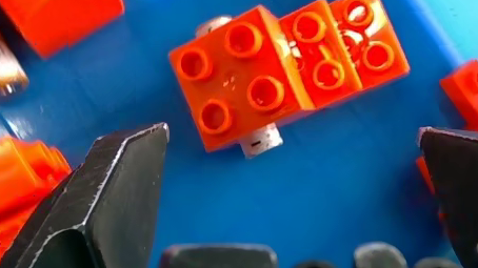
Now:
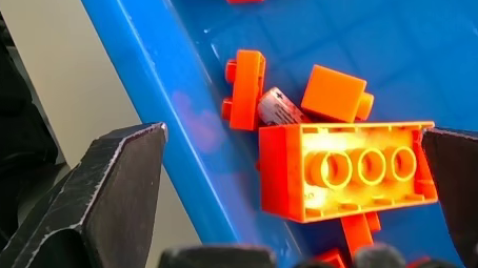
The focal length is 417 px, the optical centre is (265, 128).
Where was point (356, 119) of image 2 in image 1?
out of view
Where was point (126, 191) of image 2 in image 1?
on the gripper
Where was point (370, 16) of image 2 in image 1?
[76, 135]
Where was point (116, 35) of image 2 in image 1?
out of view
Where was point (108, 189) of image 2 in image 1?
on the gripper
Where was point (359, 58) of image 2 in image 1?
hidden
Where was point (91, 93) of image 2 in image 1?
out of view
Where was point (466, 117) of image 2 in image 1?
hidden
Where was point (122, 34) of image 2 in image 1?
out of view
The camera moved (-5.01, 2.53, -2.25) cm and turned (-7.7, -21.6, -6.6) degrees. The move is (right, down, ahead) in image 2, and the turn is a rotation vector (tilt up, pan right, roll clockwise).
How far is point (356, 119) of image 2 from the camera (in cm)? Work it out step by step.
Same point in image 1: out of view, so can't triangulate
Depth by eye: about 16.3 cm
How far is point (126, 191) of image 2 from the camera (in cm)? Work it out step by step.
Same point in image 1: it moves with the camera, so can't triangulate
Depth by eye: about 7.5 cm
